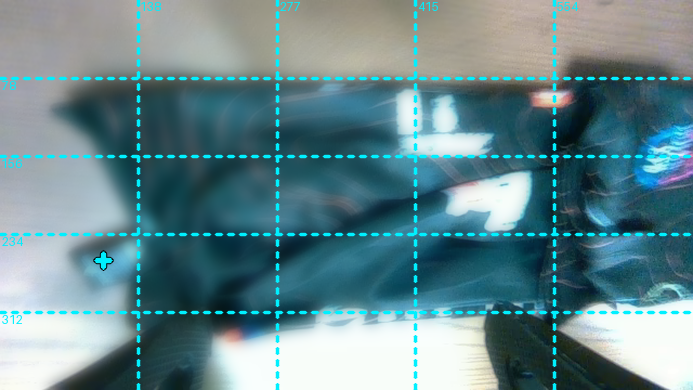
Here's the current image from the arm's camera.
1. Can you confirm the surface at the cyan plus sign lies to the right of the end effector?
Nope
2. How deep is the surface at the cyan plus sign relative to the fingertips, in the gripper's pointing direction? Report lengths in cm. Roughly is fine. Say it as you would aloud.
Ten centimetres
